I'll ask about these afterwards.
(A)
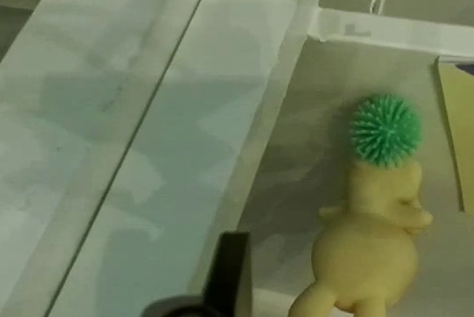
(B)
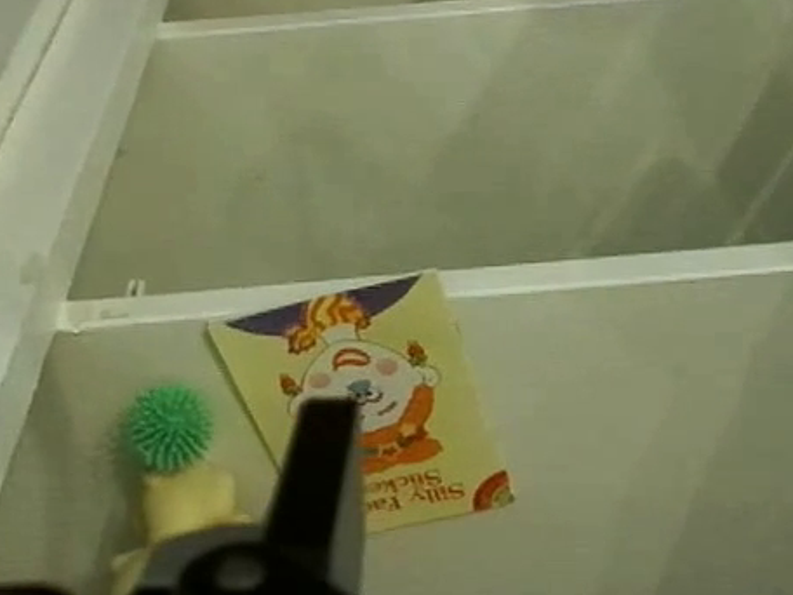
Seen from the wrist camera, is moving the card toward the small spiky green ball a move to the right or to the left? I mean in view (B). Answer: Left
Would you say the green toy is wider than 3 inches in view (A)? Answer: No
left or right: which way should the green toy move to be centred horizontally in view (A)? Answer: Left
